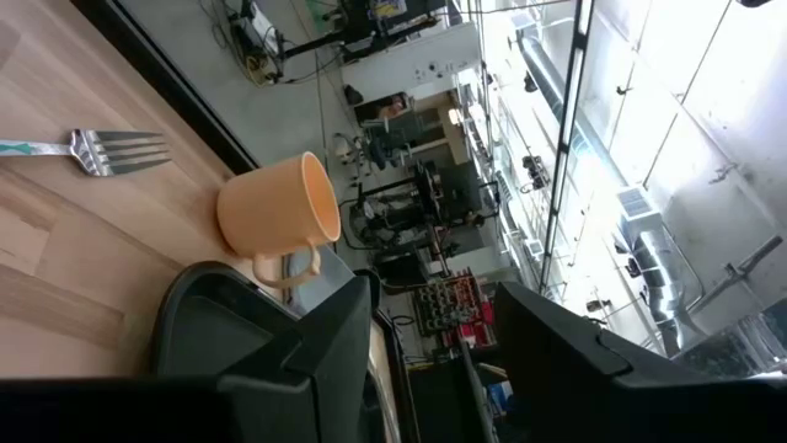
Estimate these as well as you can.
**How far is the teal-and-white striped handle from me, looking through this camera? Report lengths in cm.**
19.2 centimetres.

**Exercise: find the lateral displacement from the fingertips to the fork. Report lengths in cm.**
Left by 19.1 centimetres.

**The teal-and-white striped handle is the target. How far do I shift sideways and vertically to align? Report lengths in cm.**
Left by 19.7 centimetres, then up by 2.5 centimetres.

